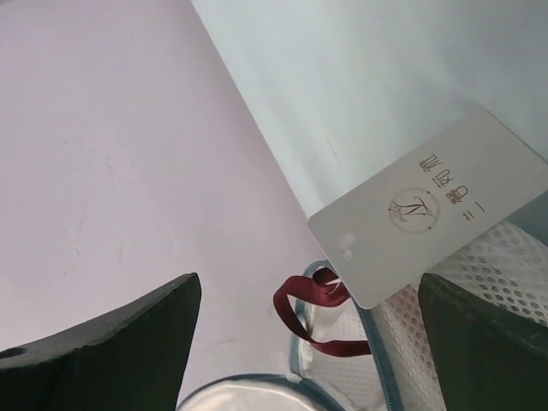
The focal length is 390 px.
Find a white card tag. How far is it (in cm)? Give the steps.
Location: (385, 232)
Edges: (334, 266), (524, 144)
Size in pixels = sqrt((524 - 334)^2 + (266 - 144)^2) = 226 px
Actual size ≈ 9.5 cm
Distance = focal length * actual size / size in pixels = 390 * 9.5 / 226 = 16.4 cm
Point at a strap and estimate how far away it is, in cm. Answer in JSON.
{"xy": [344, 349], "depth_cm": 21.7}
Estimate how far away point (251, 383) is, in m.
0.26
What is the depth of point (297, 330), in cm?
21.7
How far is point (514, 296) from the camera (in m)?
0.14
